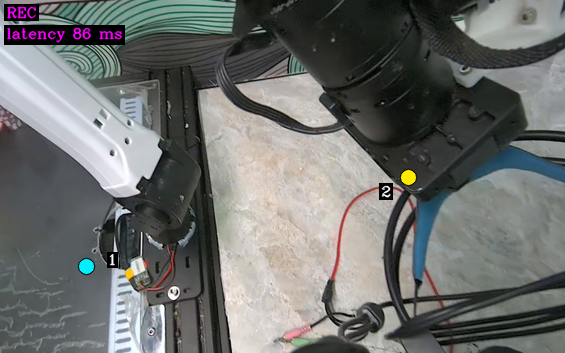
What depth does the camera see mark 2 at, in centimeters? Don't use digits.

nineteen centimetres

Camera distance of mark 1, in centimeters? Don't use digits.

forty-three centimetres

